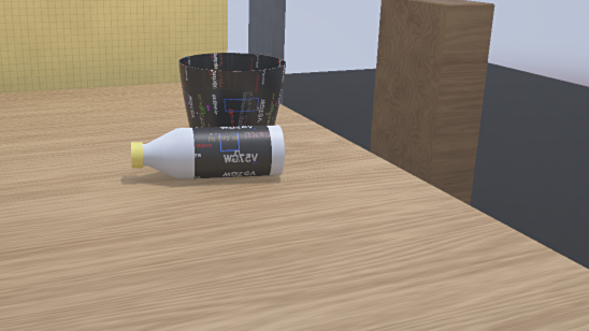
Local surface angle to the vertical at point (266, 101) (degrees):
9
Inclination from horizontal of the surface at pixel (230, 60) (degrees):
85
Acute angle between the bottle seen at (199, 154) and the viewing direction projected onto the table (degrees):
76
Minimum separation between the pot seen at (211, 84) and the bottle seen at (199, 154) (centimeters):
3.0
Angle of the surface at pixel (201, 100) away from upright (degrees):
9
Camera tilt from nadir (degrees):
71
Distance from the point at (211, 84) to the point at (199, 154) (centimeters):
11.0
